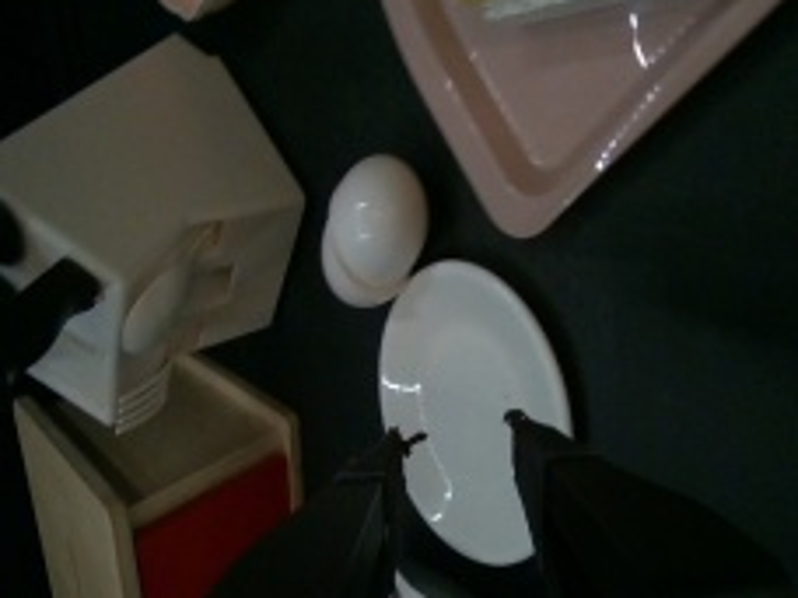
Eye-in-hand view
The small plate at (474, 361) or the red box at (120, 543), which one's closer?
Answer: the small plate
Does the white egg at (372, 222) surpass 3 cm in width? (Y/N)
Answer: Y
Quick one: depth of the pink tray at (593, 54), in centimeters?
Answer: about 17.1 cm
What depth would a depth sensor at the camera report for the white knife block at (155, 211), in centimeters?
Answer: about 23.0 cm
